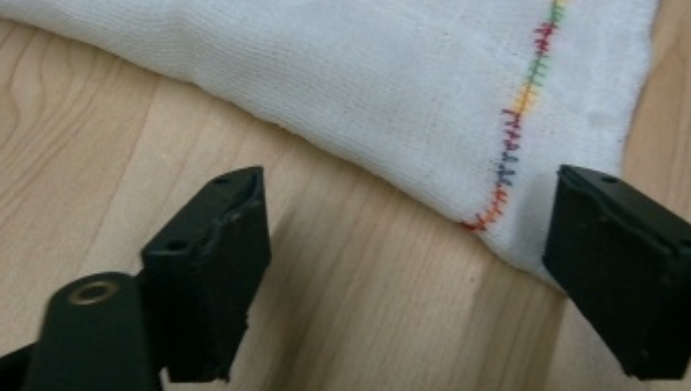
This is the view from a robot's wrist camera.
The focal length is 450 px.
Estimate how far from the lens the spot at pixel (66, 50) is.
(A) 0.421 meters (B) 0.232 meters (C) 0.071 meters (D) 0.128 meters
(D) 0.128 meters

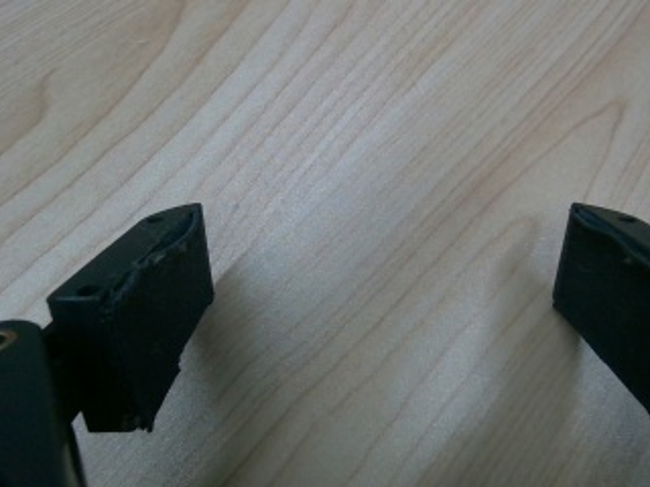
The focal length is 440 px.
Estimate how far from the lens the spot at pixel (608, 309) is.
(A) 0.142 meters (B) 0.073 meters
(B) 0.073 meters

